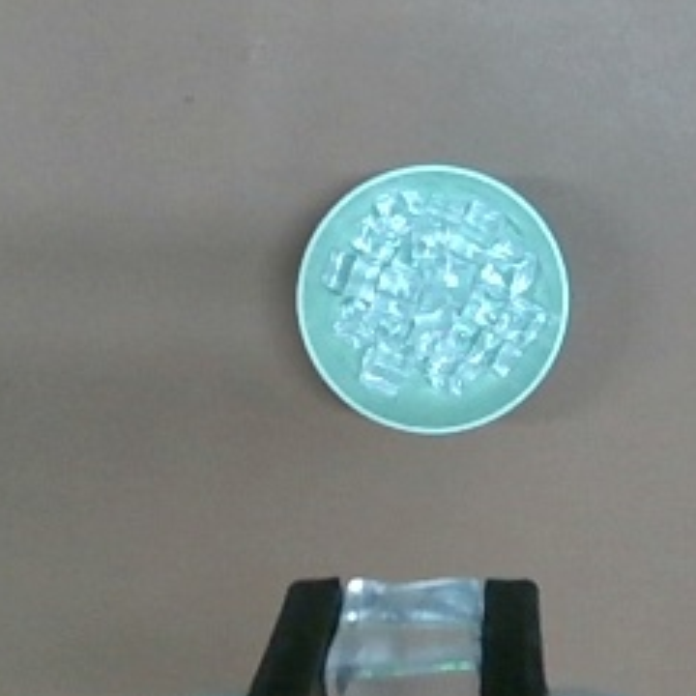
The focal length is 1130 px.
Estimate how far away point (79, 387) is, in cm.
61.1
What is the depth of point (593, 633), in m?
0.630
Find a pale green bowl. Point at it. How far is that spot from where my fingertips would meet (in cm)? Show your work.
Where the fingertips would meet: pixel (411, 642), depth: about 16.4 cm
Pale green bowl: pixel (416, 410), depth: about 58.2 cm
Ahead = object depth - fingertip depth = 58.2 - 16.4 = 41.8 cm
Right of the fingertips: about -2.5 cm
Down from the fingertips: about 3.2 cm
Straight-line distance = sqrt(ahead^2 + right^2 + down^2) = sqrt(41.8^2 + (-2.5)^2 + 3.2^2) = 42.0 cm
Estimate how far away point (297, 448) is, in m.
0.616
